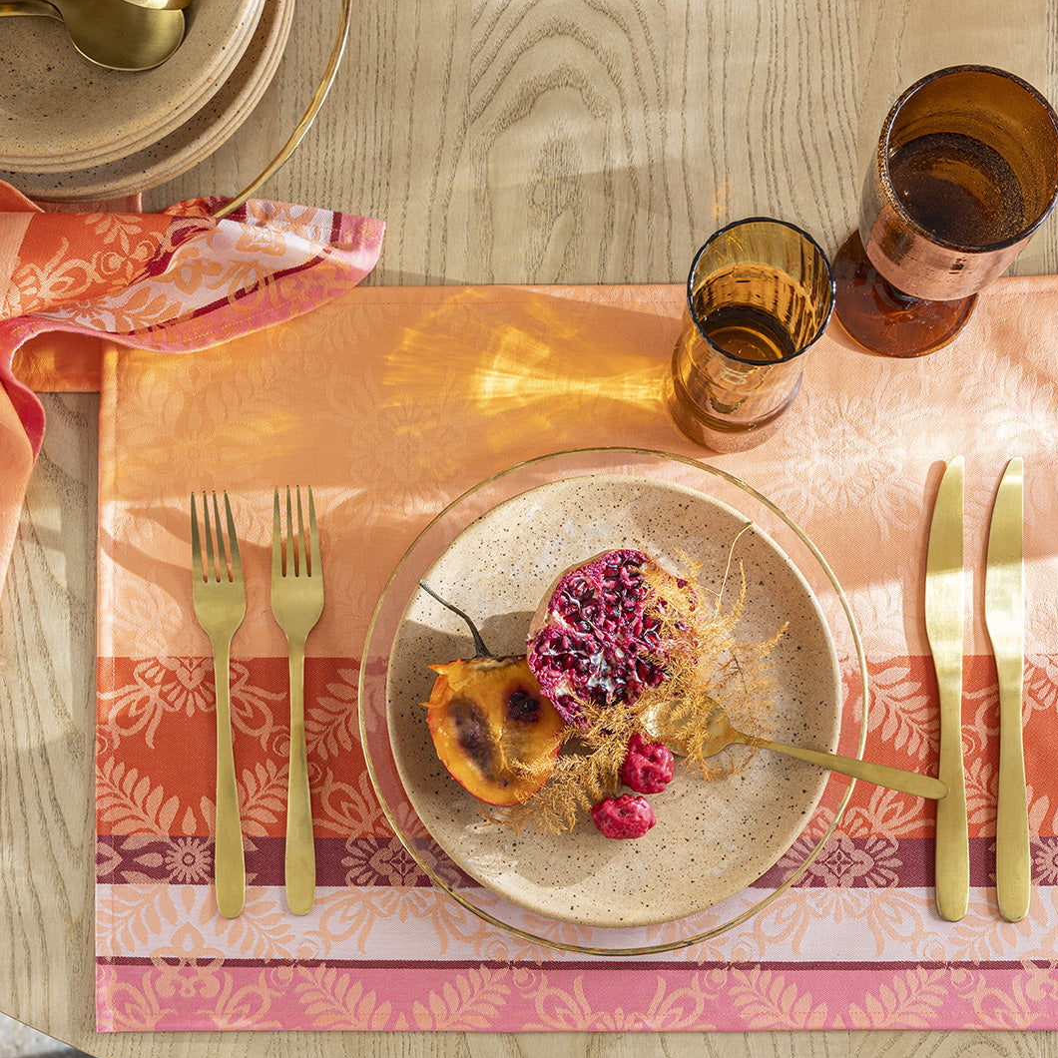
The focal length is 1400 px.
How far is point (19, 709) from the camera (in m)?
0.715
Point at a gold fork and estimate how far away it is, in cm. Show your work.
Position in the image: (221, 632)
Endpoints: (214, 491), (232, 915)
Apparent size = √((232 − 214)² + (915 − 491)²) = 424 px
Physical size ≈ 21.4 cm
Distance from the camera = focal length × physical size ÷ apparent size = 1400 × 21.4 ÷ 424 = 70.7 cm
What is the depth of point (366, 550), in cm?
72.0
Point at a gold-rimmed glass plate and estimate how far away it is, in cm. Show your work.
Position in the image: (697, 804)
Endpoints: (539, 459), (683, 944)
Apparent size = √((683 − 539)² + (944 − 459)²) = 506 px
Physical size ≈ 24.5 cm
Distance from the camera = focal length × physical size ÷ apparent size = 1400 × 24.5 ÷ 506 = 67.8 cm
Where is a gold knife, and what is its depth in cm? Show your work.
Position in the image: (948, 682)
Endpoints: (948, 463), (952, 919)
Apparent size = √((952 − 948)² + (919 − 463)²) = 456 px
Physical size ≈ 23.0 cm
Distance from the camera = focal length × physical size ÷ apparent size = 1400 × 23.0 ÷ 456 = 70.6 cm
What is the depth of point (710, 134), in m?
0.742
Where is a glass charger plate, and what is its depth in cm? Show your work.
Position in the image: (503, 625)
Endpoints: (381, 599), (844, 796)
Apparent size = √((844 − 381)² + (796 − 599)²) = 503 px
Physical size ≈ 24.7 cm
Distance from the camera = focal length × physical size ÷ apparent size = 1400 × 24.7 ÷ 503 = 68.7 cm
